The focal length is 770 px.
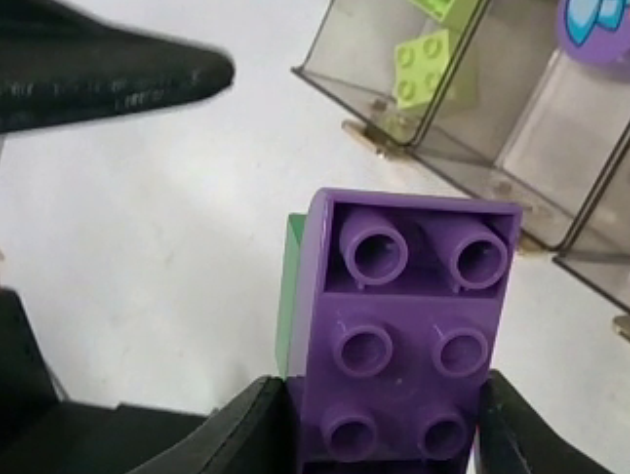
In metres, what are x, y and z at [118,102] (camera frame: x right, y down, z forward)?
(-0.033, -0.023, 0.138)

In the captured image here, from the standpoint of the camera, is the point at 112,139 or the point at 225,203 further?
the point at 112,139

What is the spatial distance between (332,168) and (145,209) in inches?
7.27

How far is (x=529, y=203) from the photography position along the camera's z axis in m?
0.32

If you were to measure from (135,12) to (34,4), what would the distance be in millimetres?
448

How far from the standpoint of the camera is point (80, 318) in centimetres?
62.0

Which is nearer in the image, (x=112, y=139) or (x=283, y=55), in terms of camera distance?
(x=283, y=55)

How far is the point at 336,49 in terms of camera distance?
363 millimetres

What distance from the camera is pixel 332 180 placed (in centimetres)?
42.9

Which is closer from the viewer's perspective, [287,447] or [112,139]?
[287,447]

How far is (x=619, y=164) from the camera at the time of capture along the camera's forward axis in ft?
0.81

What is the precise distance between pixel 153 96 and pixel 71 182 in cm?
52.7

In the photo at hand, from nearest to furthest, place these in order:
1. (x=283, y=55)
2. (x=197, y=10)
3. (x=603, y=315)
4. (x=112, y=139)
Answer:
(x=603, y=315), (x=283, y=55), (x=197, y=10), (x=112, y=139)

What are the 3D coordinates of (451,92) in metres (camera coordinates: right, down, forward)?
(0.054, -0.057, 0.304)

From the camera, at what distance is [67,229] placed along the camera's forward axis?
642mm

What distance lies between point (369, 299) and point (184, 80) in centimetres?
5.2

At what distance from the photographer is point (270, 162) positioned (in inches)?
18.45

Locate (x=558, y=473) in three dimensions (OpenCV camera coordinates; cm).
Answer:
(2.9, 2.8, 8.9)

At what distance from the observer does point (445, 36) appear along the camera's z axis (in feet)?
1.16

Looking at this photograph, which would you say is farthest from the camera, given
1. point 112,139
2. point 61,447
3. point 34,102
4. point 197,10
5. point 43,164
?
point 43,164

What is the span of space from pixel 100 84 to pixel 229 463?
2.77 inches

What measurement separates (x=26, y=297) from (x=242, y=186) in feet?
0.98

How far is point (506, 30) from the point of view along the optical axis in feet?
1.02
